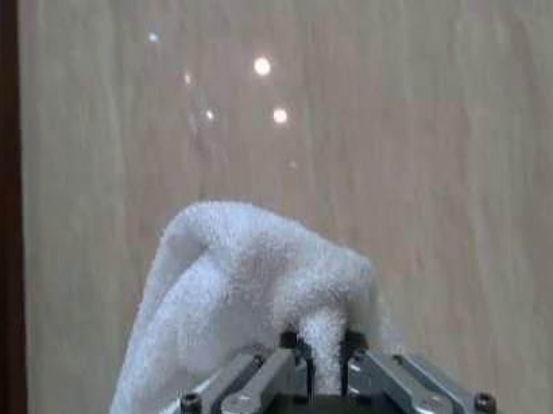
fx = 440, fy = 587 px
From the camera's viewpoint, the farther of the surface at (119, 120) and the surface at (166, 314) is the surface at (119, 120).
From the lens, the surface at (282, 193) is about 33.1 cm away.
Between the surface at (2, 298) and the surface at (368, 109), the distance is 29.0 cm.
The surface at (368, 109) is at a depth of 32.8 cm.
